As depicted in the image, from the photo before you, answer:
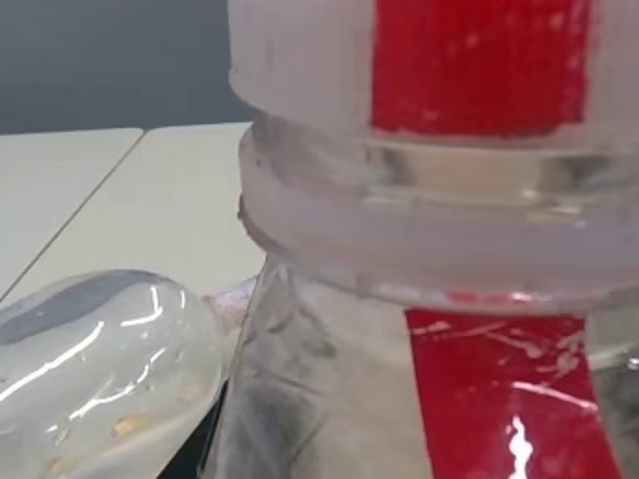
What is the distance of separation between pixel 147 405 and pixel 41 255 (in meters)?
0.20

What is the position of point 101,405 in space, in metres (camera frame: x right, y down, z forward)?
(-0.072, 0.056, 0.248)

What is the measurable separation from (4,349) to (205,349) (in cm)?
6.7

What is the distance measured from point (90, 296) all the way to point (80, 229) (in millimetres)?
217

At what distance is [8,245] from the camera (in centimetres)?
44.9

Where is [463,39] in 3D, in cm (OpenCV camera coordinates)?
(1.3, -1.7, 6.5)

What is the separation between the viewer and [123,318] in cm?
25.0

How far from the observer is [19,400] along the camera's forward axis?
23.2 centimetres

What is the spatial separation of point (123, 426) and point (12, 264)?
0.677 feet

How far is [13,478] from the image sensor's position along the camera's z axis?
23.5 cm

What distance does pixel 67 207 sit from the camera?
1.622 feet

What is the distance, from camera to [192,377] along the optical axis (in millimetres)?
266

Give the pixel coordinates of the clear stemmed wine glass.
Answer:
(73, 394)

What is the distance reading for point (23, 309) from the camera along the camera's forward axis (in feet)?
0.83

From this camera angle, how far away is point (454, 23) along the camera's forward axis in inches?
2.56
